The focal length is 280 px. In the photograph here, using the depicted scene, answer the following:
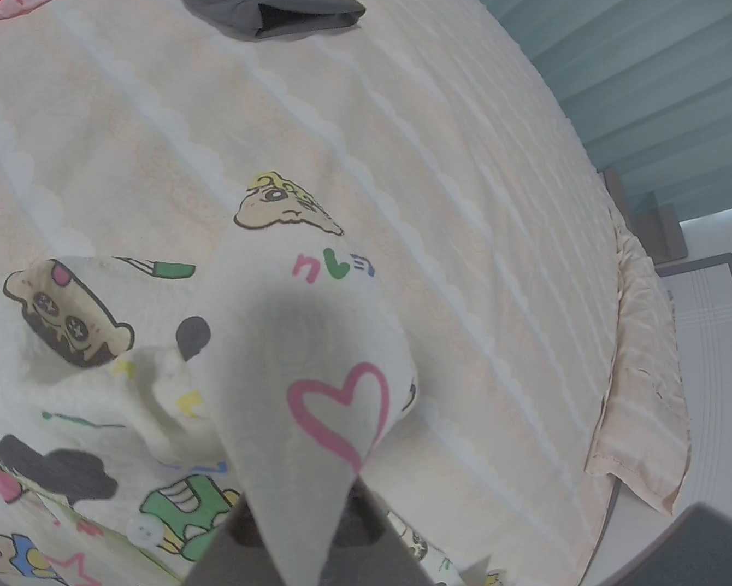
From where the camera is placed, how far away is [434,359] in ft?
0.630

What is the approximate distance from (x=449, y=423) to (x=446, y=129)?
0.252 metres

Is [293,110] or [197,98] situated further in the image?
[293,110]

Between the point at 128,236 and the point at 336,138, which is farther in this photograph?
the point at 336,138

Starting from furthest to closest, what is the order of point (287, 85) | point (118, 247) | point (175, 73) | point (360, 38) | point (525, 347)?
1. point (525, 347)
2. point (360, 38)
3. point (287, 85)
4. point (175, 73)
5. point (118, 247)

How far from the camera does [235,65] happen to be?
5.42 inches

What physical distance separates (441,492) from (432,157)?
261mm

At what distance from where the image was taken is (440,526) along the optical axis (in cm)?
18.2

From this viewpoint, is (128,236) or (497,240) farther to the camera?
(497,240)

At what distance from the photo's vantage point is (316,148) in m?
0.161

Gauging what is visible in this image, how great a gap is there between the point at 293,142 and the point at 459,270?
15.1 cm

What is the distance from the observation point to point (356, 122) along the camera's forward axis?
0.607 ft

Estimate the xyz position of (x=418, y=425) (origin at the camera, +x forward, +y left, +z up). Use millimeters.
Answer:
(178, -37, -86)

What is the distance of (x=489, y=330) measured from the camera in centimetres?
23.3

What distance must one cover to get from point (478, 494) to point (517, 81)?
68.1cm

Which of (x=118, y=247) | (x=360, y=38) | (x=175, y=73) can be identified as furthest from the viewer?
(x=360, y=38)

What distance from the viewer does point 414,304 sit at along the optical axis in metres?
0.187

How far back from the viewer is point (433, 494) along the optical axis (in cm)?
18.1

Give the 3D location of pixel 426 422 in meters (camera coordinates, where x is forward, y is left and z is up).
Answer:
(0.182, -0.043, -0.086)

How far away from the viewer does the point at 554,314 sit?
1.067 ft

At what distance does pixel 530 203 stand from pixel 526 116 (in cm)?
23.2

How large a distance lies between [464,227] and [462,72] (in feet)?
0.826

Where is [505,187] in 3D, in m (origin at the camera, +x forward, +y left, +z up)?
(0.297, -0.157, 0.114)
